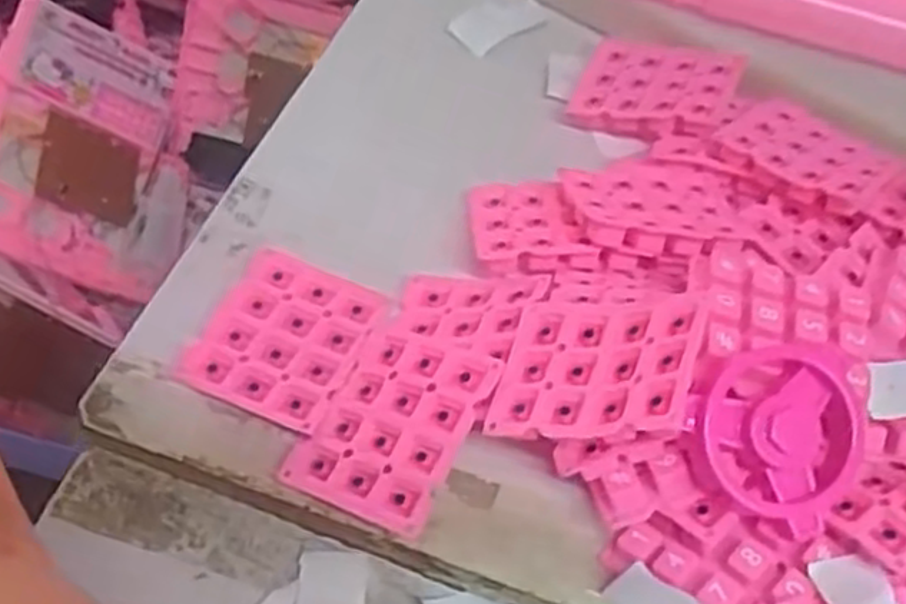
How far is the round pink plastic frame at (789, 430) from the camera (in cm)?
27.3
